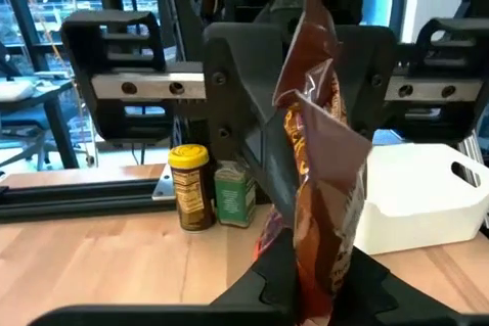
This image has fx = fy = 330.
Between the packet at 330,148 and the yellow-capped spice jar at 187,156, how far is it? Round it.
approximately 14 inches

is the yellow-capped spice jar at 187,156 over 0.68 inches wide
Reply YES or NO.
YES

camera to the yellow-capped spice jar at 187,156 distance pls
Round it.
approximately 15 inches

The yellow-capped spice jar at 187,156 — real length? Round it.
approximately 4 inches

